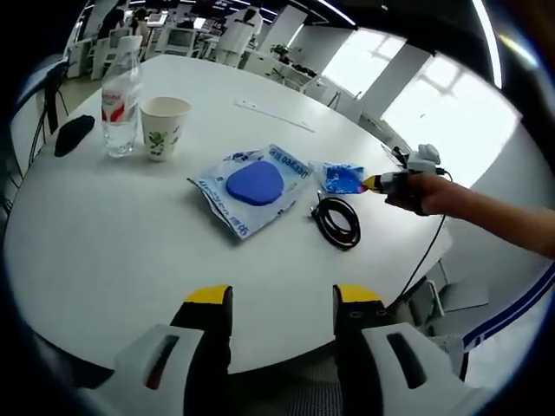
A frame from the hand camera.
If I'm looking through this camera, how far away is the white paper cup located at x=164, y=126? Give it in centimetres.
Approx. 17.5 centimetres.
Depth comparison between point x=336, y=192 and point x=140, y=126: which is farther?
Point x=336, y=192.
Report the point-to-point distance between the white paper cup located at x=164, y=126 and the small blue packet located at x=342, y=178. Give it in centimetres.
Approx. 35.8 centimetres.
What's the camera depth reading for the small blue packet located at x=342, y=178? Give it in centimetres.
Approx. 39.4 centimetres.
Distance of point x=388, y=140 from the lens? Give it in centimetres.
Approx. 231.0 centimetres.
